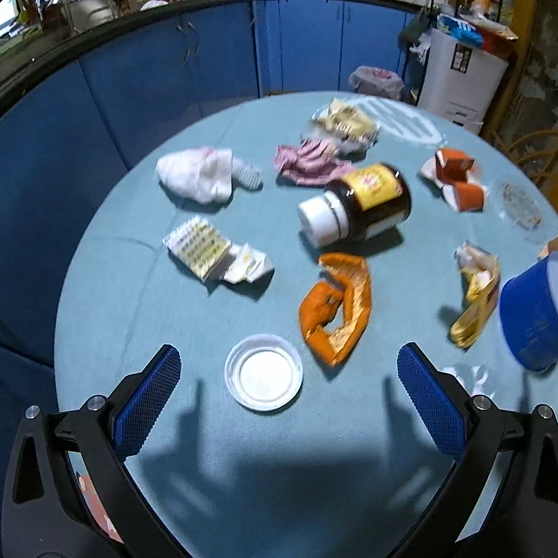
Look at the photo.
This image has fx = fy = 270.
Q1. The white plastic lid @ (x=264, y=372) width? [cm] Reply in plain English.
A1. 4.3 cm wide.

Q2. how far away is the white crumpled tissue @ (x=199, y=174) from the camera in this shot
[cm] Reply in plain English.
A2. Depth: 17.8 cm.

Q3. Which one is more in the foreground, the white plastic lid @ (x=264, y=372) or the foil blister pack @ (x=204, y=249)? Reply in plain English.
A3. It's the white plastic lid.

